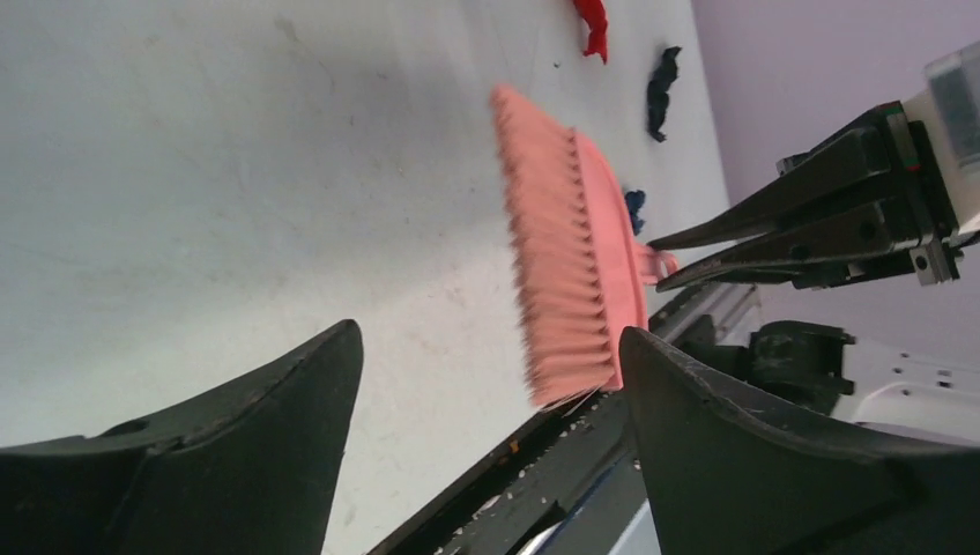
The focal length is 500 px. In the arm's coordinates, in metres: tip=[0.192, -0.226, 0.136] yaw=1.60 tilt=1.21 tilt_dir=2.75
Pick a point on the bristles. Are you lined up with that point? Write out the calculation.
Bristles: pixel (565, 265)
Where the gripper would land if it went straight down: (292, 343)
Offset right in the image ≈ 0.056 m
Offset up in the image ≈ 0.030 m
Image right, in the arm's axes = (cos(yaw), sin(yaw)) = (cos(1.60), sin(1.60)) = (-0.029, 1.000)
Image up, in the arm's axes = (-sin(yaw), cos(yaw)) = (-1.000, -0.029)
Move = offset right × image right + offset up × image up = 0.056 × (-0.029, 1.000) + 0.030 × (-1.000, -0.029) = (-0.032, 0.055) m
Goal = tip + move = (0.192, -0.226) + (-0.032, 0.055) = (0.160, -0.171) m
Distance to move = √((-0.032)² + 0.055²) = 0.064 m
Lined up (within 0.02 m)? 0.064 ≥ 0.02, so no
